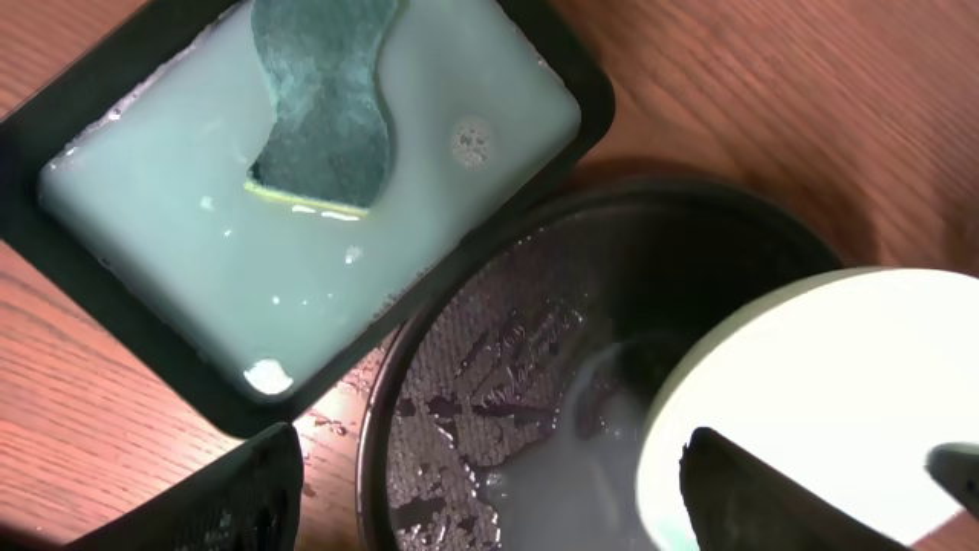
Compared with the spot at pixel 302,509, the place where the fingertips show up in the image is higher.
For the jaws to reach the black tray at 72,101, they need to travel 191 mm to the left, 45 mm up and 165 mm forward.
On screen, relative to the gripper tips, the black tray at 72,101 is higher.
